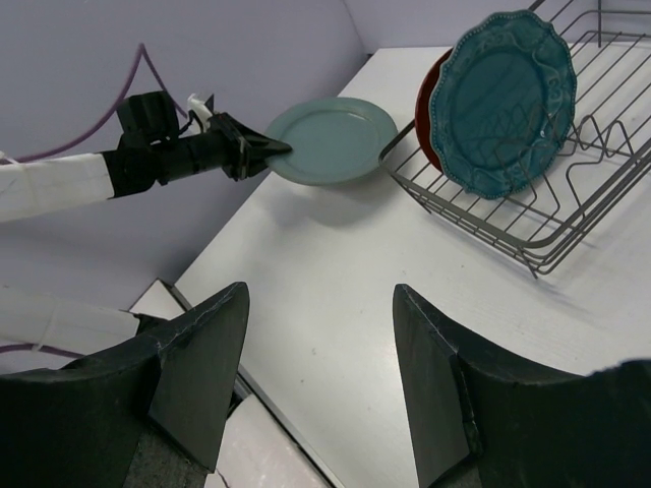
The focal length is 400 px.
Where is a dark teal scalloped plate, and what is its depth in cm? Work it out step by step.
Pixel: (502, 99)
Endpoints: (454, 180), (552, 27)
Span in pixels = sqrt((552 - 454)**2 + (180 - 27)**2) = 182 px
Actual span ~ 19.8 cm
Distance = focal length * actual span / span in pixels = 400 * 19.8 / 182 = 43.5 cm
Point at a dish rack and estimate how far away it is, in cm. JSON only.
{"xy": [536, 224], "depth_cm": 47.2}
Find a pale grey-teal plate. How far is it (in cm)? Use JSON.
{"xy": [338, 136], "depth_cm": 67.2}
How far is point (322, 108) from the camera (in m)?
0.707
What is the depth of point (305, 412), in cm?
48.9
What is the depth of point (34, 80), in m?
0.601
